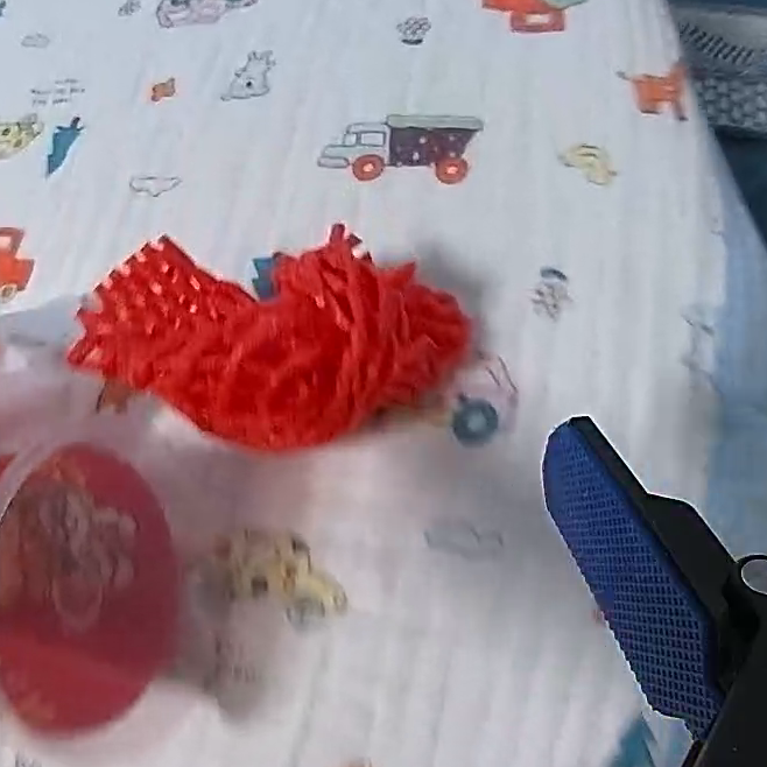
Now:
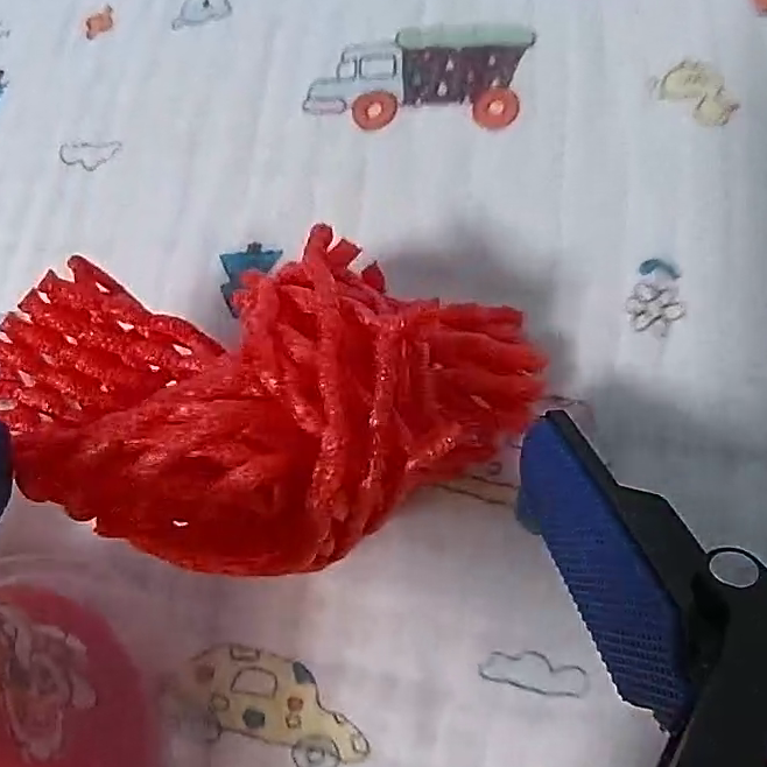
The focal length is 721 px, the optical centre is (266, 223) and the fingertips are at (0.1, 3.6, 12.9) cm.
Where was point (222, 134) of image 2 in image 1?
[257, 177]
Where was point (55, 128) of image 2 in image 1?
[125, 164]
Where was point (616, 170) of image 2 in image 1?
[529, 212]
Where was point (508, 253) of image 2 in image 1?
[453, 262]
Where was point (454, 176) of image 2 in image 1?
[420, 213]
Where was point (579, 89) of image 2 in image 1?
[510, 158]
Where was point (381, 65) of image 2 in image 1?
[375, 137]
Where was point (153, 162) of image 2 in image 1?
[204, 194]
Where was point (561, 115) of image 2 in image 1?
[495, 176]
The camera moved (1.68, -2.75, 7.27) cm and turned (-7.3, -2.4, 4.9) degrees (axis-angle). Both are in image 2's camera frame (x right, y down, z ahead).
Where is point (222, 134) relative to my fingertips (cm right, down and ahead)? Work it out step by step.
In image 1: (257, 177)
Lens distortion: small
With the camera's turn undone = (257, 177) rotated by (7.3, 2.4, -4.9) degrees = (279, 83)
Parallax in x = 279 - 222 = 57 px
Pixels from centre = 279 - 266 = 13 px
Depth = (focal length * move right - pixels from centre * move ahead) / parallax = (721 * 1.68 - 13 * 7.27) / 57 = (1211.28 - 94.51) / 57 = 1116.77 / 57 = 19.6 cm
Right of the camera = (x - centre x) * depth / focal length = (222 - 266) * 19.6 / 721 = -1.2 cm
Down from the camera = (y - centre y) * depth / focal length = (134 - 223) * 19.6 / 721 = -2.4 cm
Offset = (right, down, depth) - fingertips = (-1.2, -2.4, 19.6) - (0.1, 3.6, 12.9) = (-1.3, -6.0, 6.7) cm
If I closed now, would that point be between the fingertips? no
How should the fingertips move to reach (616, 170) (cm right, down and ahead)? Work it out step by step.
In image 1: (529, 212)
Lens distortion: significant, but it mostly cancels in the depth
With the camera's turn undone = (529, 212) rotated by (7.3, 2.4, -4.9) degrees = (561, 94)
Parallax in y = 94 - 170 = -76 px
Pixels from centre = 94 - 223 = -129 px
Depth = (focal length * move down - pixels from centre * move ahead) / parallax = (721 * (-2.75) - (-129) * 7.27) / (-76) = (-1982.75 - (-937.83)) / (-76) = -1044.92 / (-76) = 13.7 cm
Right of the camera ≈ 7.3 cm
Down from the camera ≈ -1.1 cm
Offset = (right, down, depth) - fingertips = (7.3, -1.1, 13.7) - (0.1, 3.6, 12.9) = (7.2, -4.7, 0.8) cm
If I closed now, would that point be between the fingertips? no
